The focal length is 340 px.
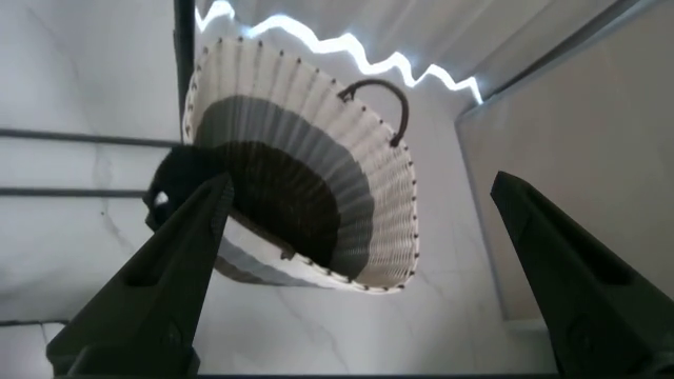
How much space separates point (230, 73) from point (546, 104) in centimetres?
105.9

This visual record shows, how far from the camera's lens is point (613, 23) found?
1009mm

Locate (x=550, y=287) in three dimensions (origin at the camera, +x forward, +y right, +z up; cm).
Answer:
(15.1, 9.6, -4.4)

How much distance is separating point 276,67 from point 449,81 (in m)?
1.066

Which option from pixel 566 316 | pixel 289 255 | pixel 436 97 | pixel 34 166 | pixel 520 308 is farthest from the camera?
pixel 436 97

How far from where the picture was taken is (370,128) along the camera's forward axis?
0.717 m

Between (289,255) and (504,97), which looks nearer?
(289,255)

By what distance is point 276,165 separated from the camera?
3.019 feet

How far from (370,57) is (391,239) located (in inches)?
36.27

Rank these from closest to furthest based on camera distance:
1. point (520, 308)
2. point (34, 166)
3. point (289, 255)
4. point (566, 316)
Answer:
point (566, 316) < point (289, 255) < point (34, 166) < point (520, 308)

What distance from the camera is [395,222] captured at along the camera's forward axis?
693 millimetres

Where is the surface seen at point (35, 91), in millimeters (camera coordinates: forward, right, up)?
(860, -760, 250)

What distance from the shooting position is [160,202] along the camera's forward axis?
502 millimetres

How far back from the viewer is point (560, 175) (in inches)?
43.60

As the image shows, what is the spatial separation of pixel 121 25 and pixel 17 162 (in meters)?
0.485

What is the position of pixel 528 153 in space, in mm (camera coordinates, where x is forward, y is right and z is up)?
(1209, 685, 129)

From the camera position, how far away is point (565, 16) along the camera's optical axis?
114.1cm

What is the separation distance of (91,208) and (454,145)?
1279 millimetres

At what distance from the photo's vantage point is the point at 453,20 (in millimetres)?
1221

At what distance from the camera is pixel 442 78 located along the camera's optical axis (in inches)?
59.04

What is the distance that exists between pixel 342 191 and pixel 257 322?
1.345 feet

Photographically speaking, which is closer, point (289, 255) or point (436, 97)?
point (289, 255)

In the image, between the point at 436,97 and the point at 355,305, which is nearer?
the point at 355,305
